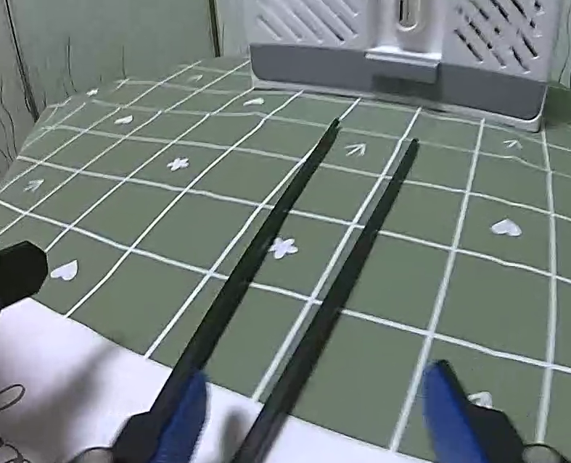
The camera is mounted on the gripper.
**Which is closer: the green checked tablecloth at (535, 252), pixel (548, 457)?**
pixel (548, 457)

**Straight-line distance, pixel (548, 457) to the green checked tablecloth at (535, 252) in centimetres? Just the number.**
14

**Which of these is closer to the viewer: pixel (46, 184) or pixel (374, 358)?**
pixel (374, 358)

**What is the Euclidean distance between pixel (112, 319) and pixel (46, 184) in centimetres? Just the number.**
15

